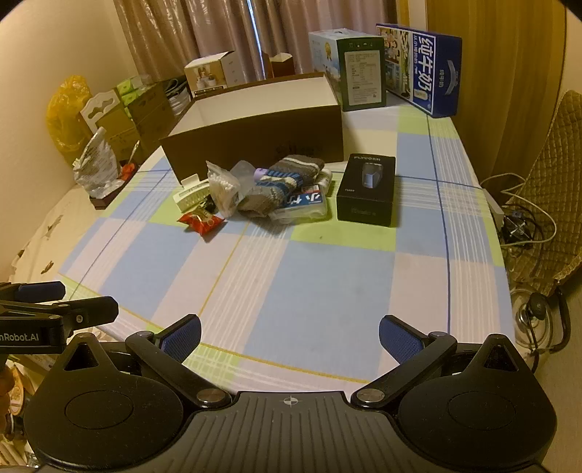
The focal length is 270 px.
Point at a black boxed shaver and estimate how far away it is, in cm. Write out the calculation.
Position in the image: (367, 189)
Edges: (339, 186), (394, 192)
Size in the image = √((394 − 339)² + (192 − 186)²) = 55 px
Actual size ≈ 7.8 cm
Distance from the camera = focal length × actual size ÷ size in the image = 270 × 7.8 ÷ 55 = 38.3 cm
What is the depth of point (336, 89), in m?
0.61
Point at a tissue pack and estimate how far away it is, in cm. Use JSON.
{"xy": [304, 206], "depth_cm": 38.7}
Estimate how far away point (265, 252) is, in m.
0.38
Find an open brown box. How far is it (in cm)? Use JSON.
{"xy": [255, 135], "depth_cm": 44.7}
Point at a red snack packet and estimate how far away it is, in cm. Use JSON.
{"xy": [200, 221], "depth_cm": 40.8}
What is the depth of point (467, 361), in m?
0.07
